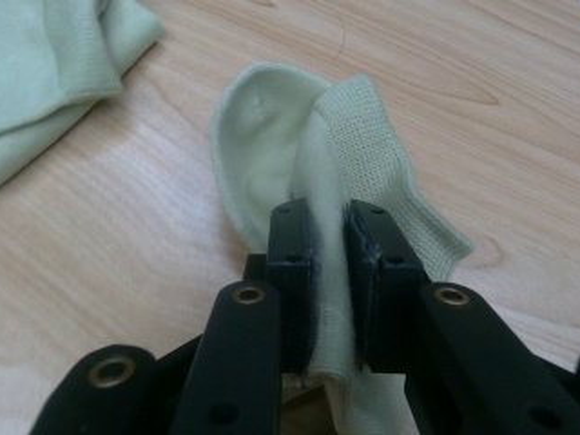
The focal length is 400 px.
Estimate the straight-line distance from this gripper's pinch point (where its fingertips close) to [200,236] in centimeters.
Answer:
3.5

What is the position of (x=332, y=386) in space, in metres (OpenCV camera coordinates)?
(0.009, 0.035, 0.082)

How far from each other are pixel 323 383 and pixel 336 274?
0.083 feet

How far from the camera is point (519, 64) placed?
0.543 ft

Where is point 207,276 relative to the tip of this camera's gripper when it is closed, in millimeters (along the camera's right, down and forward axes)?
(-32, 10, 0)

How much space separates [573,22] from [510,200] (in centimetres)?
11.1

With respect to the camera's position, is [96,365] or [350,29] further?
[350,29]

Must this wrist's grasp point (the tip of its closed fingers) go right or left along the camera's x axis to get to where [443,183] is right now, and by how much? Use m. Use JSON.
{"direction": "right", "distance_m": 0.045}

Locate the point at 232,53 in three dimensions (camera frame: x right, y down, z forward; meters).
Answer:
(-0.022, -0.063, 0.150)

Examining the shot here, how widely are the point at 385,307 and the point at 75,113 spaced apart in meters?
0.111

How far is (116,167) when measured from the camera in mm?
124

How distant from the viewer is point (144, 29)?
0.138 meters

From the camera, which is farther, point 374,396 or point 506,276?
point 506,276

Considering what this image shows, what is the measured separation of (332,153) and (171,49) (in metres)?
0.093

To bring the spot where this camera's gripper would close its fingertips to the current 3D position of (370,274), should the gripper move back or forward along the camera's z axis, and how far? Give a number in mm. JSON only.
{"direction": "back", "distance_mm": 42}

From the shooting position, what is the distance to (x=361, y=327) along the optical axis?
7.6cm

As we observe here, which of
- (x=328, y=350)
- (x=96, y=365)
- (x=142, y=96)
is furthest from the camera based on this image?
(x=142, y=96)

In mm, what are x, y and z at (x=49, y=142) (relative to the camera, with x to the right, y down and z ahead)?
(-75, -23, 121)

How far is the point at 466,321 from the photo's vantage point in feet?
0.202

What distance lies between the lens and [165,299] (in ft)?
0.356

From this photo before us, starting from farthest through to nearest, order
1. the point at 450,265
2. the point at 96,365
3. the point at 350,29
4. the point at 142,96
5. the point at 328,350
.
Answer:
the point at 350,29, the point at 142,96, the point at 450,265, the point at 328,350, the point at 96,365

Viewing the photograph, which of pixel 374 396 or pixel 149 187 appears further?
pixel 149 187

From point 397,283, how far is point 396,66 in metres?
0.116

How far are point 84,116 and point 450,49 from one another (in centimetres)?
14.5

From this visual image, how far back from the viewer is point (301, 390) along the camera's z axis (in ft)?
0.298

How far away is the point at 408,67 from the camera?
0.157 meters

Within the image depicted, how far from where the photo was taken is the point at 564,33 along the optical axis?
17.8 centimetres
